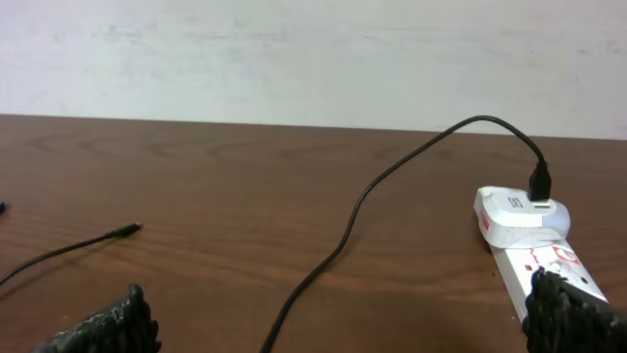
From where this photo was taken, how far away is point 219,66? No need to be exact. 60 centimetres
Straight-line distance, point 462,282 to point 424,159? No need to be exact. 24 centimetres
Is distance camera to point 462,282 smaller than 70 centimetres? yes
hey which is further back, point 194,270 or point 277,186 point 277,186
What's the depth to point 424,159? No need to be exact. 52 centimetres
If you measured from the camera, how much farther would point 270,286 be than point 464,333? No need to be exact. 5 centimetres
